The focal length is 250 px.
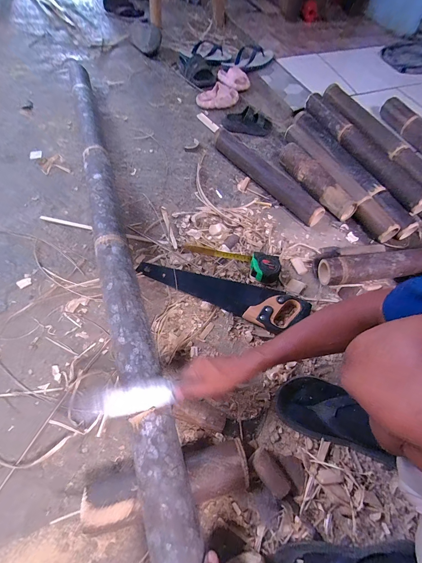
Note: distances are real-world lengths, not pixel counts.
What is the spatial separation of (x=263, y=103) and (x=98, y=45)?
845mm

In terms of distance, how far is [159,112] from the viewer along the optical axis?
111.6 cm

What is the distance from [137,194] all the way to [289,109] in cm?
71.7

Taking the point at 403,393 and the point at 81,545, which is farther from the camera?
the point at 81,545

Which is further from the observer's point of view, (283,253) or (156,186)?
(156,186)

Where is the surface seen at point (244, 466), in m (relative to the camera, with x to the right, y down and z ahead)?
(0.059, 0.327, 0.407)

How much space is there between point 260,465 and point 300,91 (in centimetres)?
133.2

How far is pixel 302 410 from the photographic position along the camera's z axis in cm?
49.6

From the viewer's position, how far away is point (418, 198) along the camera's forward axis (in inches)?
29.57

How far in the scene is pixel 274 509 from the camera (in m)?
0.406

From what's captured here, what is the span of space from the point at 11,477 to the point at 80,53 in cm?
161.6

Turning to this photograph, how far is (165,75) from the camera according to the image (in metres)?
1.263

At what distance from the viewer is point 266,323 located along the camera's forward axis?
1.971 feet

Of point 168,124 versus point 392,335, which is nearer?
point 392,335

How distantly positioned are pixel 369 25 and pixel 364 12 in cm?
9.3

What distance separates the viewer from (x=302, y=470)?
436 millimetres

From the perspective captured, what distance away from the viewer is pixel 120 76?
1.223 meters

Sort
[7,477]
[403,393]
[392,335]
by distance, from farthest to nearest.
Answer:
[7,477] → [392,335] → [403,393]

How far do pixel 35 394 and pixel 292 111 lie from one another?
1.270 m

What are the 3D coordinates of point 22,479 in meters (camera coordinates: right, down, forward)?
(-0.343, 0.365, 0.440)

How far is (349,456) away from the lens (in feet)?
1.502

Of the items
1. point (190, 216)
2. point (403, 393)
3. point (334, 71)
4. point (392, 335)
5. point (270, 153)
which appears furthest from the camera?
point (334, 71)

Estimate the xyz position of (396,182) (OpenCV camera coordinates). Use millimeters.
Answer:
(561, -290, 776)
